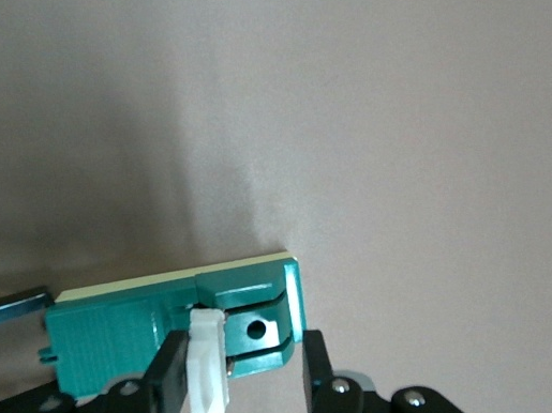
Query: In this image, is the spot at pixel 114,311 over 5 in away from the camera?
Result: Yep.
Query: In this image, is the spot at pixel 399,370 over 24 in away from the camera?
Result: Nope.
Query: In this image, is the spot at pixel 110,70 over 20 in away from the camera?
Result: Nope.
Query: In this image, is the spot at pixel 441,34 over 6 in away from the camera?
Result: Yep.
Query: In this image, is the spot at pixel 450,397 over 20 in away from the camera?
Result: Nope.
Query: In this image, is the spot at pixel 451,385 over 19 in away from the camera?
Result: Nope.
